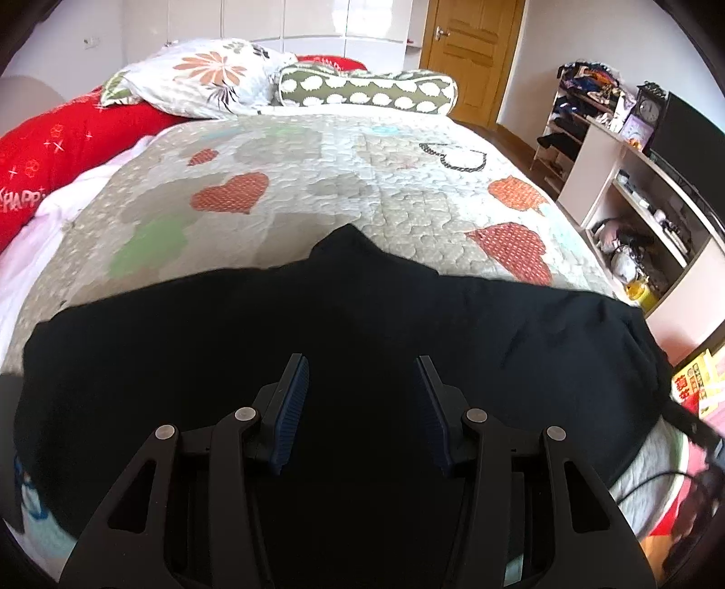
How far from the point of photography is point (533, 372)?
15.1cm

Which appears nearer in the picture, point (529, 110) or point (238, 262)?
point (238, 262)

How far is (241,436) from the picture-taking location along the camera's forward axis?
0.065m

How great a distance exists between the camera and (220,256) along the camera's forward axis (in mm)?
209

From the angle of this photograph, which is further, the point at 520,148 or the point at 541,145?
the point at 520,148

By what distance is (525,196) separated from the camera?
30.3 cm

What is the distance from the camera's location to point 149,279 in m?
0.188

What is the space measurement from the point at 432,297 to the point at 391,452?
9.8 centimetres

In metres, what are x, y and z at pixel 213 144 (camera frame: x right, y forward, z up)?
(-0.228, 0.348, 0.239)

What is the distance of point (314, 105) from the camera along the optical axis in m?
0.492

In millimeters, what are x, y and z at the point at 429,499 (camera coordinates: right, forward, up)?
(34, 106, -97)

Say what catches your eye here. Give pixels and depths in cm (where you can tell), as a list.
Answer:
- red blanket (54, 154)
- floral pillow (204, 77)
- wooden door (471, 54)
- black pants (317, 344): 14.8 cm
- quilt (353, 181): 29.4 cm

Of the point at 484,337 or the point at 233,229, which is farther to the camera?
the point at 233,229

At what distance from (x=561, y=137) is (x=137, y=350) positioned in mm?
2306

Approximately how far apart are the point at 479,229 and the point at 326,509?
26.1cm

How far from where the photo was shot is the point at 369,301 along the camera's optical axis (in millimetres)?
166

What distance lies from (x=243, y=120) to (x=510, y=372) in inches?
22.30

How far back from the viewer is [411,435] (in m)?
0.125
